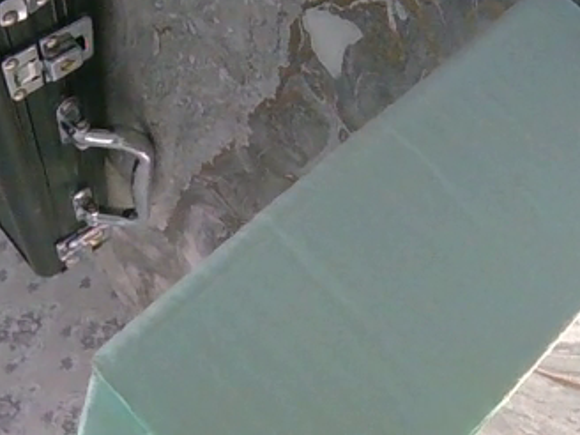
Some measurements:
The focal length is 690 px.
Would you mind estimating how wide the chrome latch @ x=59, y=52 is? Roughly is fine. 16 mm.
How long do you think the chrome latch @ x=59, y=52 is? Roughly is fine. 40 mm.
